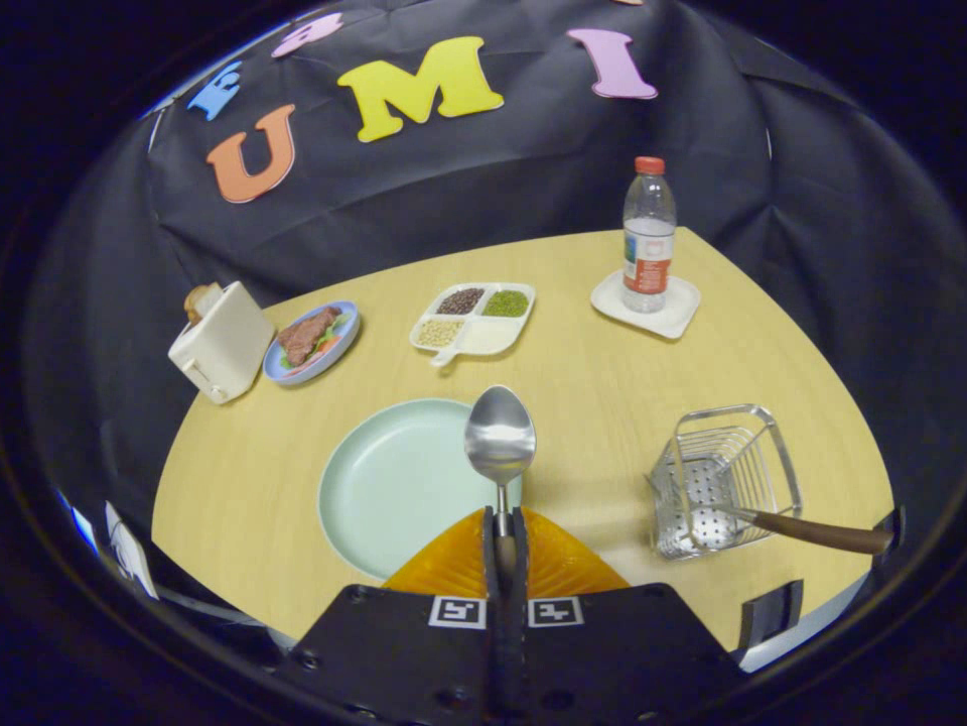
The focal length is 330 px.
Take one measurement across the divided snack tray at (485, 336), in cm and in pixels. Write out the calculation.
Physical size ≈ 18.1 cm
Edge pixels: (410, 334), (533, 306)
Size in pixels = √((533 - 410)² + (334 - 306)²) = 126 px
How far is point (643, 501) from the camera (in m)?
0.23
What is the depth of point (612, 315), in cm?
41.0
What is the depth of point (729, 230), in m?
0.70
